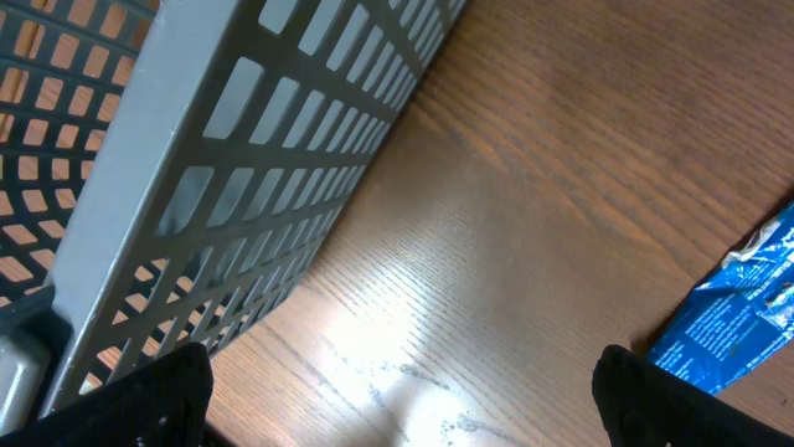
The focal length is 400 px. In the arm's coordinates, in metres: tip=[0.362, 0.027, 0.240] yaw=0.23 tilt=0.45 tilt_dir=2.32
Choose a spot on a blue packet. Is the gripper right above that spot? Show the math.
Blue packet: at (732, 327)
Going straight down, the gripper lands at: (467, 243)
Gap right in the image ≈ 0.184 m
Gap up in the image ≈ -0.047 m
Image right, in the arm's axes = (cos(yaw), sin(yaw)) = (cos(0.23), sin(0.23)) = (0.974, 0.228)
Image up, in the arm's axes = (-sin(yaw), cos(yaw)) = (-0.228, 0.974)
Move = gap right × image right + gap up × image up = 0.184 × (0.974, 0.228) + (-0.047) × (-0.228, 0.974) = (0.190, -0.004) m
Goal = tip + move = (0.362, 0.027) + (0.190, -0.004) = (0.552, 0.023) m
Distance to move = √(0.190² + (-0.004)²) = 0.190 m
Lined up (within 0.02 m)? 0.190 ≥ 0.02, so no
